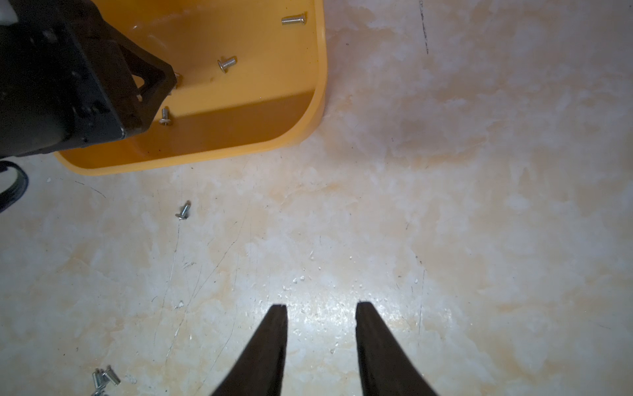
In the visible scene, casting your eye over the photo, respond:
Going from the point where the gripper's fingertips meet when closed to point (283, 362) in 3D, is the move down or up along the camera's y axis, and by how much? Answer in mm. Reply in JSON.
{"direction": "down", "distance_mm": 18}

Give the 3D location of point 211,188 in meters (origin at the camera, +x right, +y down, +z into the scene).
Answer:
(-0.113, -0.007, 0.236)

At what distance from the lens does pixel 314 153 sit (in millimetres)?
214

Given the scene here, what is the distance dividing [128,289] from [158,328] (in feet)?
0.181

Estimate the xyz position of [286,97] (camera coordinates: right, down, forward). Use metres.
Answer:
(-0.030, -0.087, 0.212)

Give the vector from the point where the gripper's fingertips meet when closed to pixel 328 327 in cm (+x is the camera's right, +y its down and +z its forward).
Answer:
(1.1, 7.2, 12.6)

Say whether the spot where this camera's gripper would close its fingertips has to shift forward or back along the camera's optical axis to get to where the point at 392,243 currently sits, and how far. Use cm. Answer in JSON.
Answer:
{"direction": "forward", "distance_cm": 11.1}

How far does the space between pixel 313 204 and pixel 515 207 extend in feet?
0.567

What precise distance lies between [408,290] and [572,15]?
0.245 m

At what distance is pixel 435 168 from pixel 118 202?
343mm

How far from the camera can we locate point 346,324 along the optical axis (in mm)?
218

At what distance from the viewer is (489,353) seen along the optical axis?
19.6cm

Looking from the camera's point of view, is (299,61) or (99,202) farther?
(99,202)

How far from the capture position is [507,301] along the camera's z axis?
0.629ft

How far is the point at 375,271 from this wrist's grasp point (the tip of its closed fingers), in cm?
12.8

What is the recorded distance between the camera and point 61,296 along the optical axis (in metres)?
0.281

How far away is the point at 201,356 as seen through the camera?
0.249 metres

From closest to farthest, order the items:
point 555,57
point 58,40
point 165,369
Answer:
1. point 58,40
2. point 555,57
3. point 165,369

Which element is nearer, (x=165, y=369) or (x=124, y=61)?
(x=124, y=61)

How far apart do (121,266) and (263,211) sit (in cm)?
19.0

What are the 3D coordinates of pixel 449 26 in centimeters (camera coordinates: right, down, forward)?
(11.2, -13.3, 18.8)

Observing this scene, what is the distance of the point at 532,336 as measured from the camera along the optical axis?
0.190 metres

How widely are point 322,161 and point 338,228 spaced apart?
0.062m

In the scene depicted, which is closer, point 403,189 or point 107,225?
point 403,189

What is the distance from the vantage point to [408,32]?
19.4 cm

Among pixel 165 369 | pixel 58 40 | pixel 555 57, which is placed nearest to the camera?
pixel 58 40

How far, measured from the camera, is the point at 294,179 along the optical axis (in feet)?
0.719
